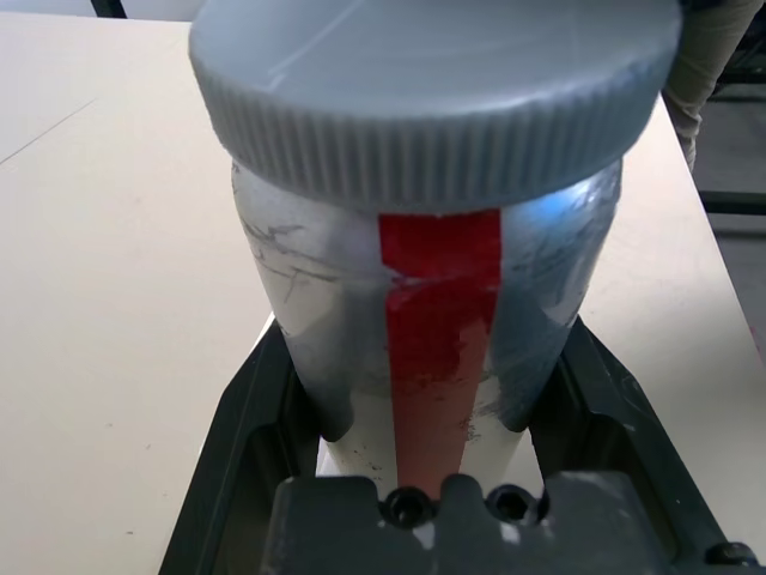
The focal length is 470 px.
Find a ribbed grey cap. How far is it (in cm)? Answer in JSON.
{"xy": [413, 107], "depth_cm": 4.4}
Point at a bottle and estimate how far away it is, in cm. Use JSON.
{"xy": [426, 149], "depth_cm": 4.6}
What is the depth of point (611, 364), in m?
0.086
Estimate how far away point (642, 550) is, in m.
0.055
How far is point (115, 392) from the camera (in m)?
0.263
